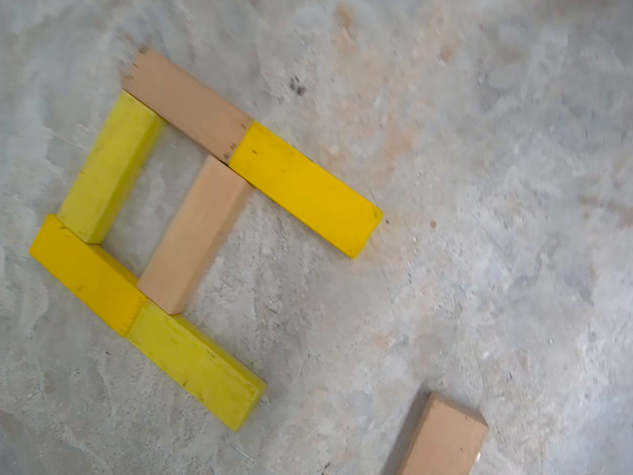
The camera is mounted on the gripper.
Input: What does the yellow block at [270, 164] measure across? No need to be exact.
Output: 3 cm.
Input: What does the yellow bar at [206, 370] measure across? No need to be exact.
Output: 3 cm.
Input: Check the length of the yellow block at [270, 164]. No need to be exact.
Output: 9 cm.
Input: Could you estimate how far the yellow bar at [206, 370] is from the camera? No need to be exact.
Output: 23 cm.
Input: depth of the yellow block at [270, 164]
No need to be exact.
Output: 22 cm.
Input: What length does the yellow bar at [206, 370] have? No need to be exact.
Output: 9 cm.
